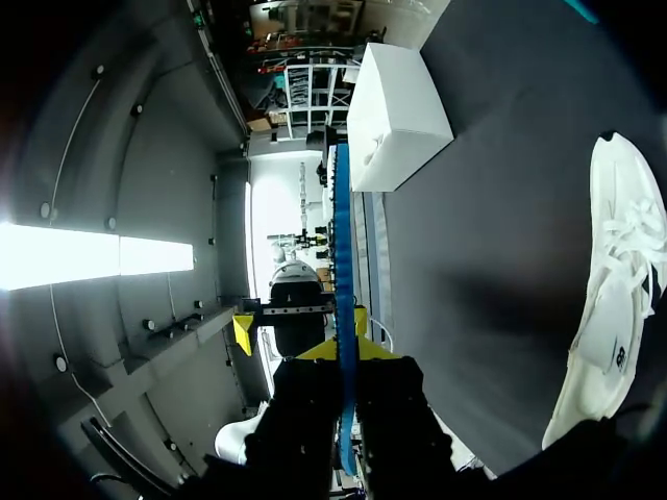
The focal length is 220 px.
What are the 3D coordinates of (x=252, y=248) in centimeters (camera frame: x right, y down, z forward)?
(-212.4, -17.0, 449.9)

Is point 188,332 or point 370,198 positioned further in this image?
point 188,332

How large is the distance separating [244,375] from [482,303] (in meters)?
5.72

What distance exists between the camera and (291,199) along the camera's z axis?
4.55 m

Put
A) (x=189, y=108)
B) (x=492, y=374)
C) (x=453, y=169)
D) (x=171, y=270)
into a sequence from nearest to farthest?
(x=492, y=374) → (x=453, y=169) → (x=171, y=270) → (x=189, y=108)

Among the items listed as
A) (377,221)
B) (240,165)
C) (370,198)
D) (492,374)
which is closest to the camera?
(492,374)

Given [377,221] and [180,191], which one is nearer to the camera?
[377,221]

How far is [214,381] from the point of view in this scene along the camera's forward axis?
3.27 meters

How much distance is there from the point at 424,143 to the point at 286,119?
14.946 feet

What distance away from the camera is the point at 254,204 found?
4.49m

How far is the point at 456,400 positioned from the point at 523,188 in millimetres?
459

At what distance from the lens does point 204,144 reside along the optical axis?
350.5 centimetres

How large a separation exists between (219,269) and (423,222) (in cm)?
485.4

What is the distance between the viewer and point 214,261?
13.622 ft

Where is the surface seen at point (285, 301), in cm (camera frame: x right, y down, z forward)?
(-7.7, 5.5, 25.1)

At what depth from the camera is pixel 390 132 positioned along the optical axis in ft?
1.12

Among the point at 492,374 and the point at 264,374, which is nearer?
the point at 492,374

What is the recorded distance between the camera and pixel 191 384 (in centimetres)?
250.1

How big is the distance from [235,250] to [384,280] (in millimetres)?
4316

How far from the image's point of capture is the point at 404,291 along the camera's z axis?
2.295 ft

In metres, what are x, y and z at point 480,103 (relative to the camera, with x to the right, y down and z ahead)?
(0.225, -0.260, 0.254)

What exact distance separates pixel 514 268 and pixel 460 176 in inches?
8.08

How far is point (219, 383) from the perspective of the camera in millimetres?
3456
